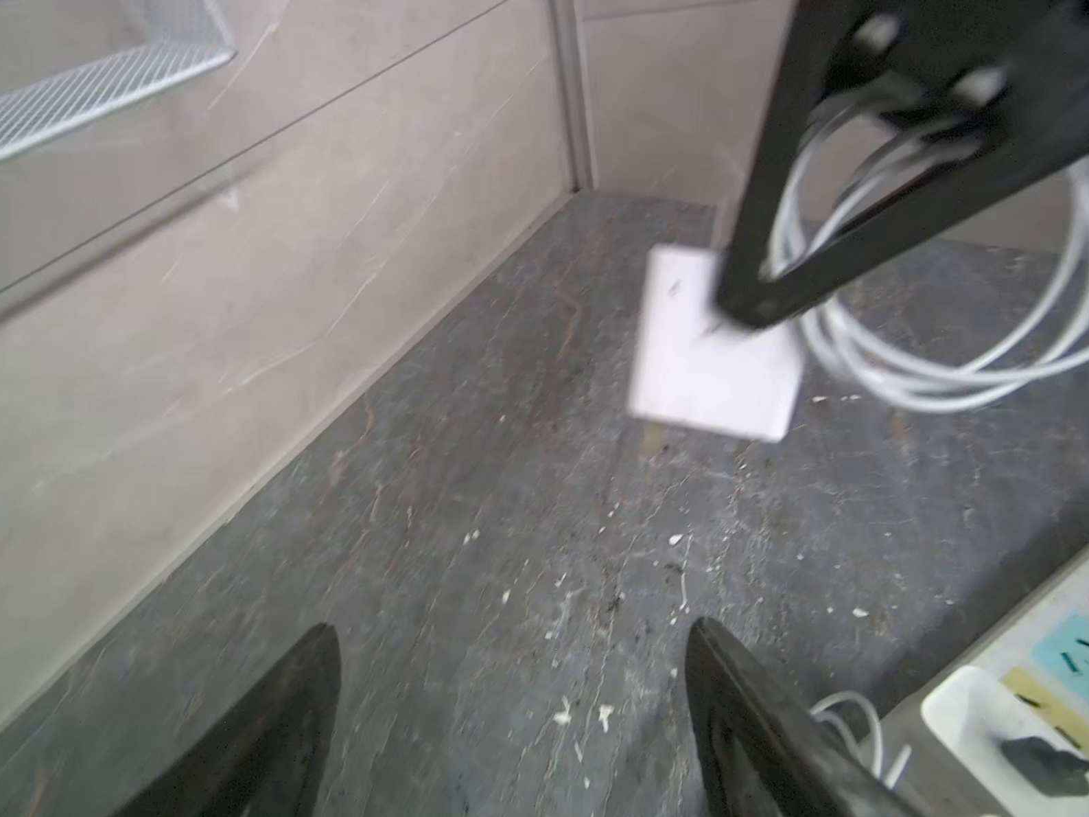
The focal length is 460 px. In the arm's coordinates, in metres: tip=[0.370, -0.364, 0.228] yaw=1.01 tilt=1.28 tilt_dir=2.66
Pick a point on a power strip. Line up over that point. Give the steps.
Power strip: pixel (1050, 699)
Where the gripper would land: (615, 802)
Error right in the picture ≈ 0.198 m
Error up in the picture ≈ 0.025 m
Picture right, in the arm's axes = (cos(yaw), sin(yaw)) = (cos(1.01), sin(1.01)) = (0.532, 0.847)
Picture up, in the arm's axes = (-sin(yaw), cos(yaw)) = (-0.847, 0.532)
Move = error right × picture right + error up × picture up = 0.198 × (0.532, 0.847) + 0.025 × (-0.847, 0.532) = (0.084, 0.181) m
Target = tip + move = (0.370, -0.364) + (0.084, 0.181) = (0.454, -0.183) m
Distance to move = √(0.084² + 0.181²) = 0.200 m
Lined up already (within 0.02 m)? 0.200 ≥ 0.02, so no
